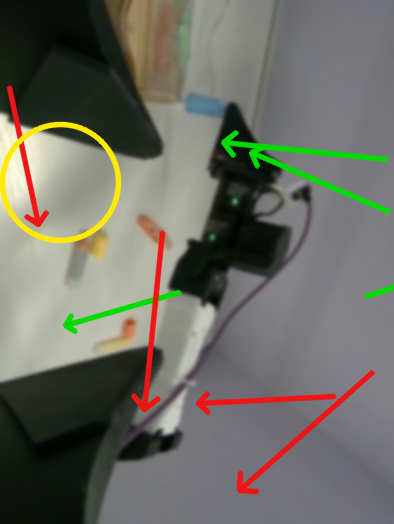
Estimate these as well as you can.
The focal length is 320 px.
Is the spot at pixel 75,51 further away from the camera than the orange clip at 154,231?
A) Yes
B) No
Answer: B
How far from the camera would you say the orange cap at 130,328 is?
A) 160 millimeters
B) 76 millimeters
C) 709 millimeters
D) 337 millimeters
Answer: C
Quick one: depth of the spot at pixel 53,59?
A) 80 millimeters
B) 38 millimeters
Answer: A
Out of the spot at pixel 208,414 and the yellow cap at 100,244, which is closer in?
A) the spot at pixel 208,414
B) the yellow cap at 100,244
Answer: B
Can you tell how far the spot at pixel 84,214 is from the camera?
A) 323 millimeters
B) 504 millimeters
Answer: B
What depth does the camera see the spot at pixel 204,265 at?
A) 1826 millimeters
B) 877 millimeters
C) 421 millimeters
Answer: C
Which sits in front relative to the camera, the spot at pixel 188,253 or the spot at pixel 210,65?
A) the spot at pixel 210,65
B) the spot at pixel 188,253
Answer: B
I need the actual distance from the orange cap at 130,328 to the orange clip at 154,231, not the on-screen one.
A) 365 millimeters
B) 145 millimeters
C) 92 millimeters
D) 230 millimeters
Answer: D
